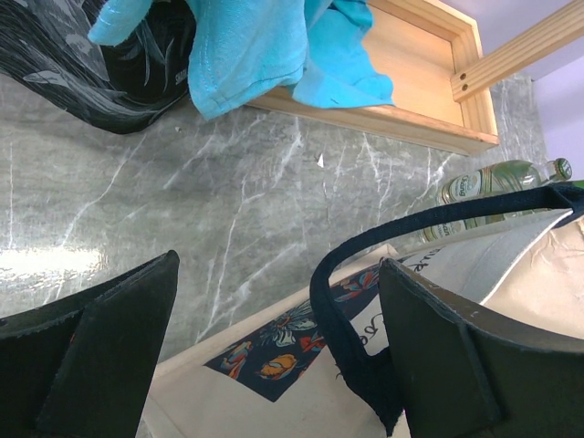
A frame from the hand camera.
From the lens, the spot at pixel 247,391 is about 22cm away.
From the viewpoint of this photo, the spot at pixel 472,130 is 54cm away.
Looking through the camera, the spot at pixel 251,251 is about 38cm away.
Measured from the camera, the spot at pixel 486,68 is 57cm away.
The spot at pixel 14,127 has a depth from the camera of 30cm.
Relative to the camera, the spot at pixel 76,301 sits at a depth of 9cm.
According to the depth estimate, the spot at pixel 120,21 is 14cm from the camera.
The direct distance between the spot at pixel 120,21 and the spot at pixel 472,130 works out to 54cm.
